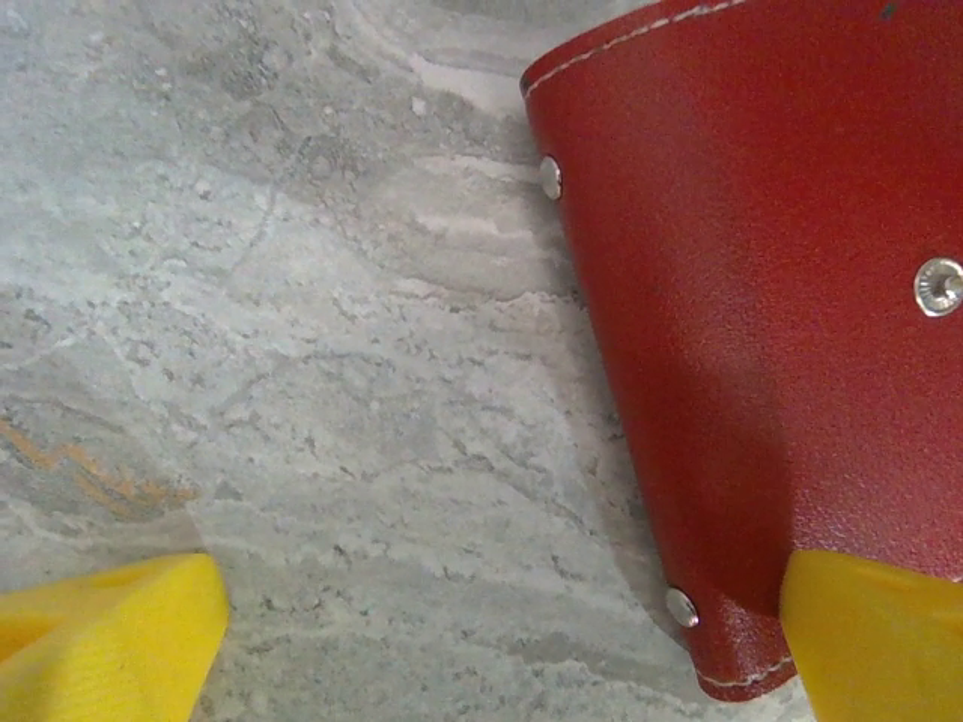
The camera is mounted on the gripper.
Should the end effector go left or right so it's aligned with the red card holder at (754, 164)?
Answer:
right
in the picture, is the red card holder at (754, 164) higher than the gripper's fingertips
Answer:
yes
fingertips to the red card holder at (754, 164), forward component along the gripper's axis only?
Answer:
around 21 mm
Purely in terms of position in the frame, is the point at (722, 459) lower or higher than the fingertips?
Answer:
higher
